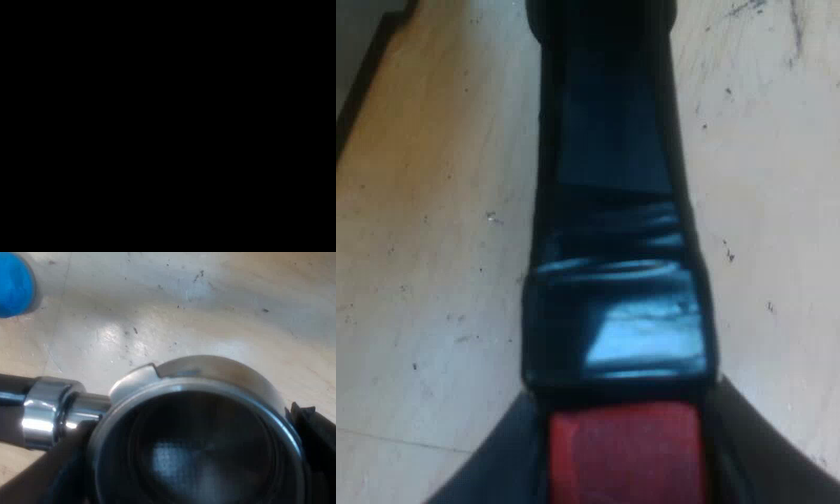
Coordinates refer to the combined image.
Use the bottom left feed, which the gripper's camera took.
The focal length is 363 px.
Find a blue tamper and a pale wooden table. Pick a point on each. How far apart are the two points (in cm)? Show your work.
Blue tamper: pixel (10, 283), depth ≈ 25.6 cm
Pale wooden table: pixel (235, 289), depth ≈ 25.9 cm
Difference across the image ≈ 15.6 cm
Depth difference = 25.9 - 25.6 = 0.3 cm
Straight-line distance = sqrt(difference across the image^2 + depth difference^2) = sqrt(15.6^2 + 0.3^2) = 15.6 cm
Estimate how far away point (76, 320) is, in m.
0.279
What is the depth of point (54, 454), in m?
0.085
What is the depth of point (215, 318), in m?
0.266
